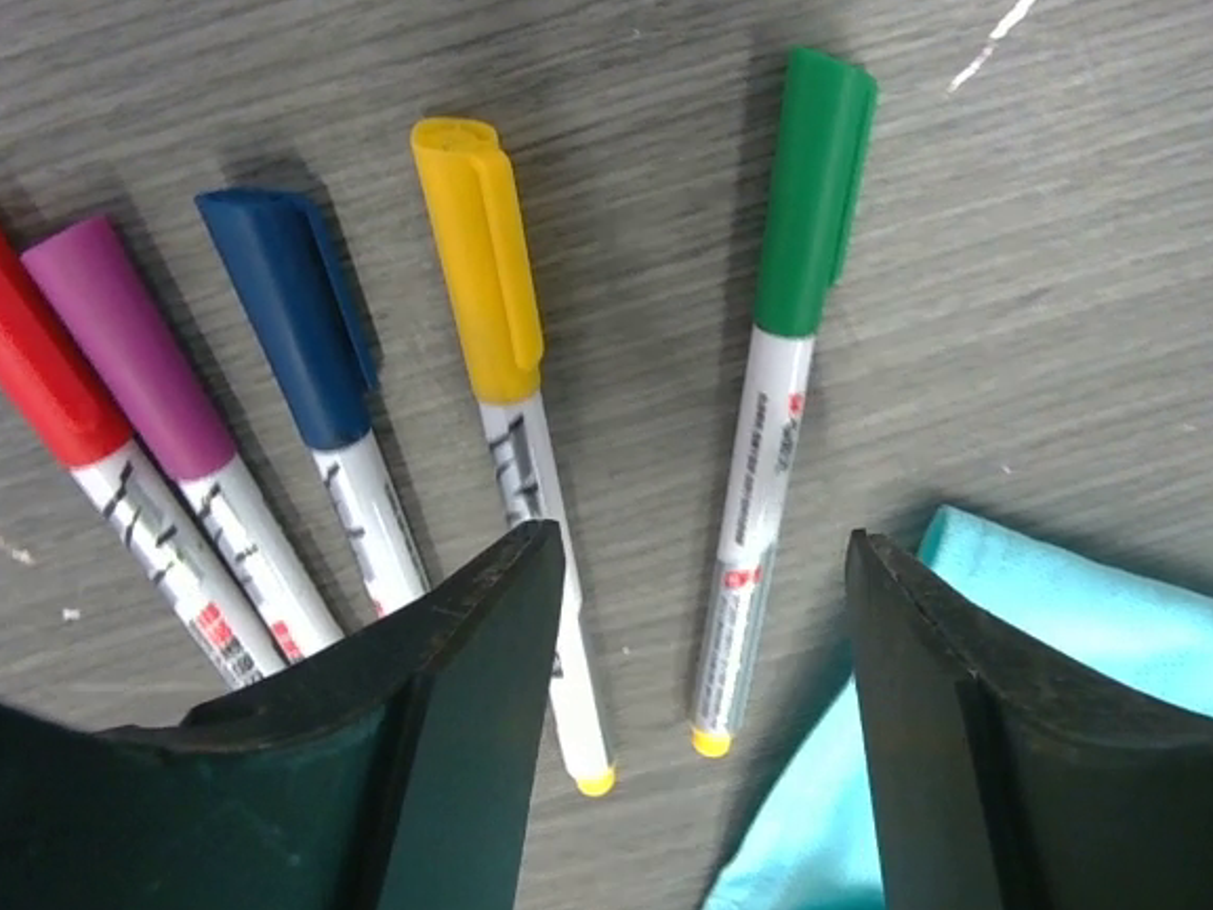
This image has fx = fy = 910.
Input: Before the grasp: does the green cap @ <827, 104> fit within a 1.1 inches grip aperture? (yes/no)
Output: yes
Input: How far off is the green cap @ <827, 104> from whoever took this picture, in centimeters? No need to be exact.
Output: 12 centimeters
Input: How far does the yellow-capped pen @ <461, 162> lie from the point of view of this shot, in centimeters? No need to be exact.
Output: 12 centimeters
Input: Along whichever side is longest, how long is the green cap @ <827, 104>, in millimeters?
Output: 40 millimeters
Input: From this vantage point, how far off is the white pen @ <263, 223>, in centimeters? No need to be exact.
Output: 12 centimeters
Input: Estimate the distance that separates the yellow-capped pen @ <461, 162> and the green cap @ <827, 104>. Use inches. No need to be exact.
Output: 2 inches
